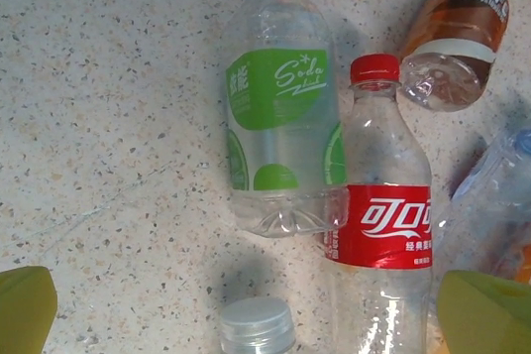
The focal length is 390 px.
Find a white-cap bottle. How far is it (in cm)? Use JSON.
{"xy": [258, 331], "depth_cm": 19.4}
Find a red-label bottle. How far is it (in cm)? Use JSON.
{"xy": [380, 227], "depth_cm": 20.8}
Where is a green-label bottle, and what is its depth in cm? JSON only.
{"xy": [279, 128], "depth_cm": 19.4}
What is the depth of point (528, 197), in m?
0.327
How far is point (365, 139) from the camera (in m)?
0.229
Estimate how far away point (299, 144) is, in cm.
19.5
